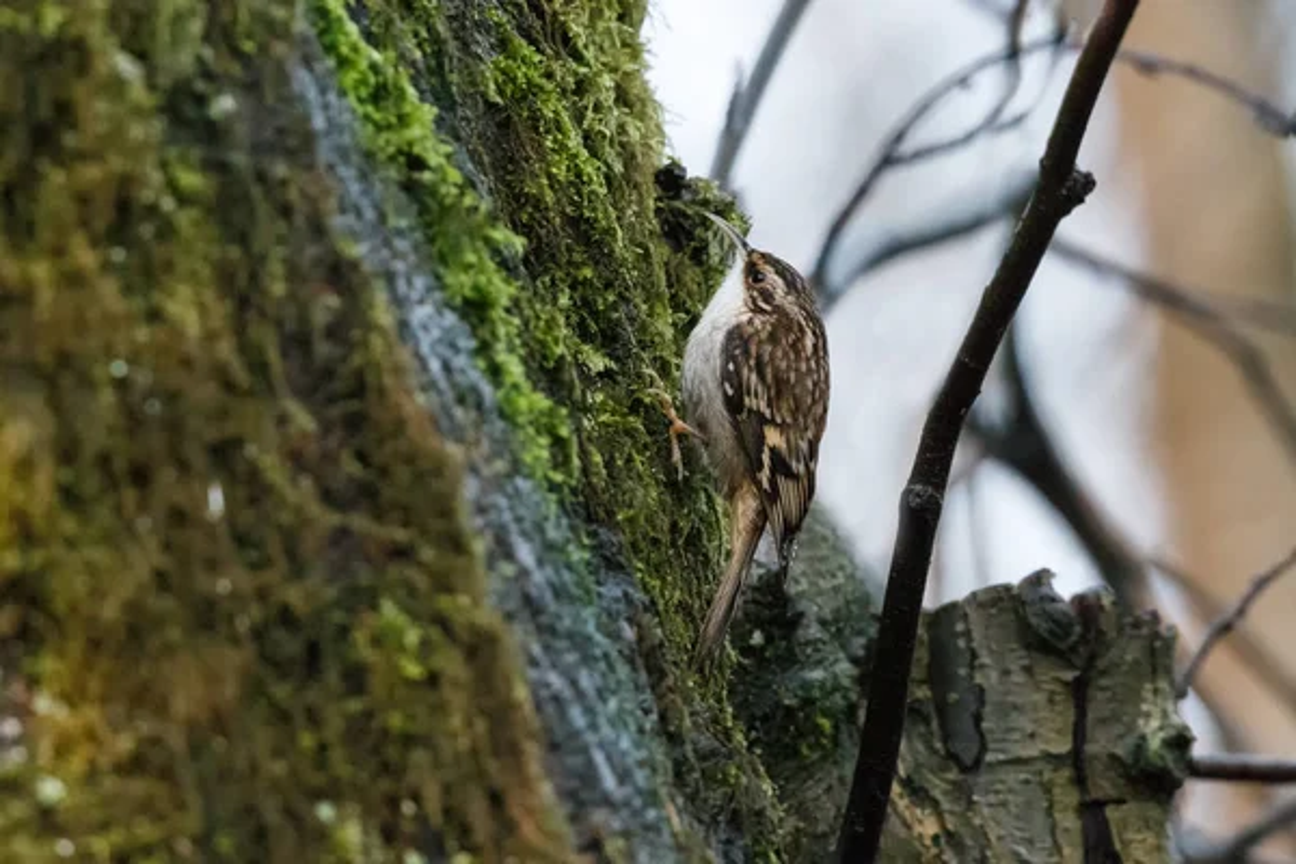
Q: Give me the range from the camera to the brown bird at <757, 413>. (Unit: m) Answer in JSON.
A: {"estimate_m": 0.631}
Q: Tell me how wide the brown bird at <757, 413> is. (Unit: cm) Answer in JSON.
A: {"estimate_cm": 4.1}
